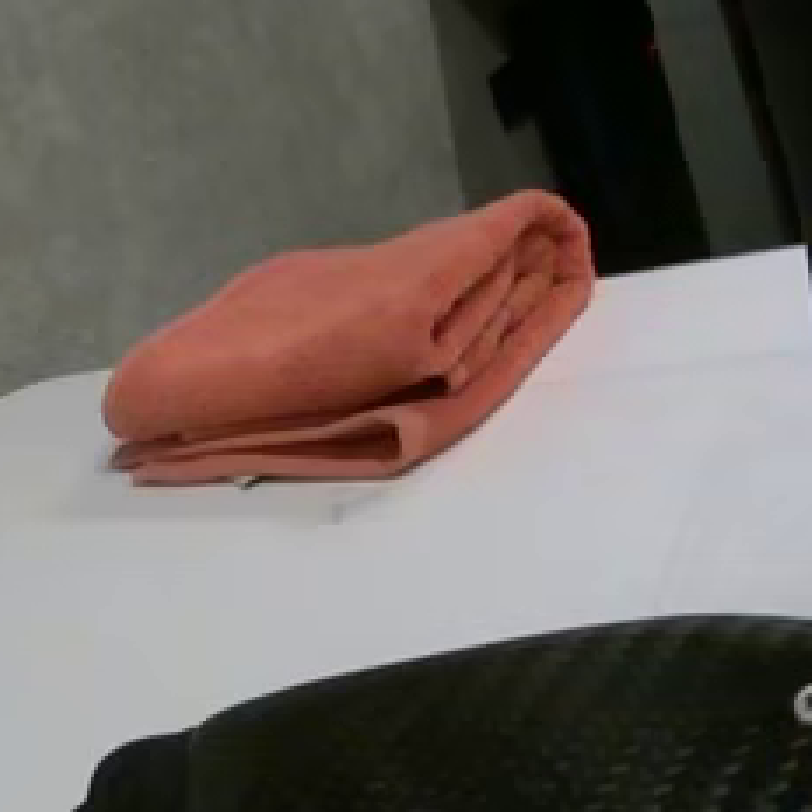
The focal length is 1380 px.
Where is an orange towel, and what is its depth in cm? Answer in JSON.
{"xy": [341, 362], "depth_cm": 62.8}
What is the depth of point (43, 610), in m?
0.619
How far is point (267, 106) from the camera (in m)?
1.365
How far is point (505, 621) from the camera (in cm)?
47.3
